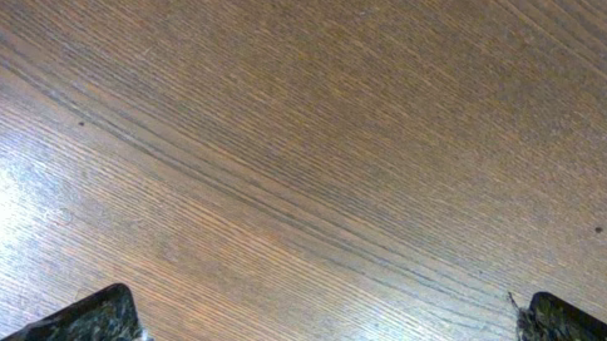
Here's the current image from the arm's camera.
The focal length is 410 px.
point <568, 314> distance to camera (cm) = 7.8
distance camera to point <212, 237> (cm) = 24.0
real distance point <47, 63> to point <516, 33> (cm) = 24.6
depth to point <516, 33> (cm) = 20.6
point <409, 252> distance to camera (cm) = 23.8
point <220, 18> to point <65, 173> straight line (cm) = 12.0
